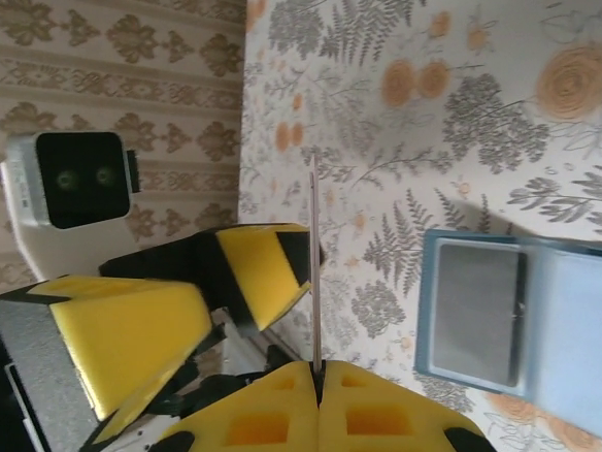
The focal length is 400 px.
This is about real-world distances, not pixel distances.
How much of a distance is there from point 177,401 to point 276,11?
0.491 metres

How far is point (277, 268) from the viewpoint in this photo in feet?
0.634

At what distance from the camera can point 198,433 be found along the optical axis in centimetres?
6.2

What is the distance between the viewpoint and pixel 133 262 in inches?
7.53

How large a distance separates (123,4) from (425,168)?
53.1 centimetres

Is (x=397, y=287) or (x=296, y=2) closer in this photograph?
(x=397, y=287)

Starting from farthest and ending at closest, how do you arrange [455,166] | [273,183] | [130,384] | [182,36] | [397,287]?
[182,36] → [273,183] → [397,287] → [455,166] → [130,384]

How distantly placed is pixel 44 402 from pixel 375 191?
0.303m

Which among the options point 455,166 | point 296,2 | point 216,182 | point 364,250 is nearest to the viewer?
point 455,166

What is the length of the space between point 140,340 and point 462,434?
88 mm

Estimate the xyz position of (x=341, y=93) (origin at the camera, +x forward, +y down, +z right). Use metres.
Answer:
(0.414, -0.136, 0.042)

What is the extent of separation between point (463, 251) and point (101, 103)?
0.569 m

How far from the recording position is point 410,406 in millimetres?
68

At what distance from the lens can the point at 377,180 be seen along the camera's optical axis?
370 mm

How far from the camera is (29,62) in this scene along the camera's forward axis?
1.821 ft

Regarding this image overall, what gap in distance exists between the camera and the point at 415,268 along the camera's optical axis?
13.08 inches

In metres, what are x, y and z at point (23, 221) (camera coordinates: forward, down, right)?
(0.175, -0.002, -0.119)

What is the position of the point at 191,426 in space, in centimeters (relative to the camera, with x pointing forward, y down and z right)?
(6.4, 3.2, -1.8)

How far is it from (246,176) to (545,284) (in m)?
0.487

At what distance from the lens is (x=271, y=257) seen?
194mm

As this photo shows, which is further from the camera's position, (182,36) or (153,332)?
(182,36)

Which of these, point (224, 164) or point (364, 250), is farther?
point (224, 164)

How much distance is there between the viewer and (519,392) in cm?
24.3
